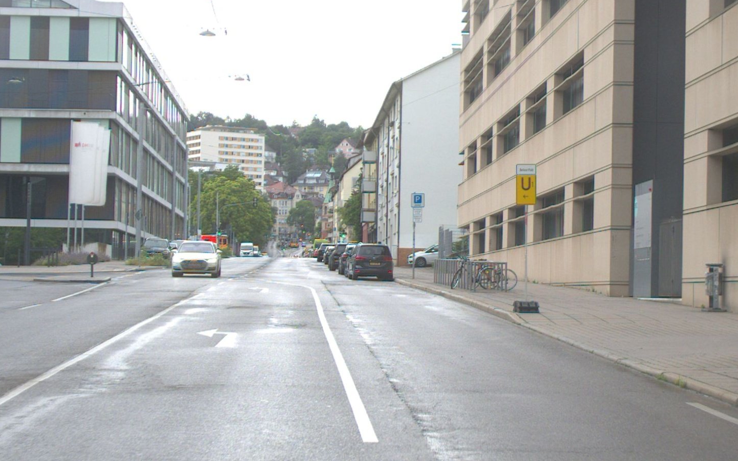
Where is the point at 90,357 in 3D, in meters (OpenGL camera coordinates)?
(-3.40, -1.54, -21.37)

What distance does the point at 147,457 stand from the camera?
12.0 meters

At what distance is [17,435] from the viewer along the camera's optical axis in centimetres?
1332

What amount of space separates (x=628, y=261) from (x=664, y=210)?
3891mm

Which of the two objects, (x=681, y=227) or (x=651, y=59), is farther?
(x=651, y=59)

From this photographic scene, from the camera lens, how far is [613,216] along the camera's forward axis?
53.5 metres

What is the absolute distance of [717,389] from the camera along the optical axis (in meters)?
18.6

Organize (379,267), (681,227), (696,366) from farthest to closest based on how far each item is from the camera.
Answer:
(379,267), (681,227), (696,366)

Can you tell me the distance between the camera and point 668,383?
1983cm

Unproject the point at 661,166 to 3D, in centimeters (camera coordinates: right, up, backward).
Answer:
(890, 195, -5347)

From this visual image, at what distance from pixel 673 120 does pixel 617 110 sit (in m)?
1.74

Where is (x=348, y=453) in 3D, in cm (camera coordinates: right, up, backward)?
(-15, -156, -1235)

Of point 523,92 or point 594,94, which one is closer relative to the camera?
point 594,94

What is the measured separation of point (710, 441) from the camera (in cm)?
1403

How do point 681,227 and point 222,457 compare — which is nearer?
point 222,457

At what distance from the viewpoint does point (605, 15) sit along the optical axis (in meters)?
56.5

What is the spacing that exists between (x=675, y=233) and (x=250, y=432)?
113ft

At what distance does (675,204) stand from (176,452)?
3627 cm

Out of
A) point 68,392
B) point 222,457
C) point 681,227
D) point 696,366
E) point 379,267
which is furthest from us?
point 379,267

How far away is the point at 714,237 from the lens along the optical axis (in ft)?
132

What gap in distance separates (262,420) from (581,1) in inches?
2063

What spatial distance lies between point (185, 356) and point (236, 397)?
17.4 ft

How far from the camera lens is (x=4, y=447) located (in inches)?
486
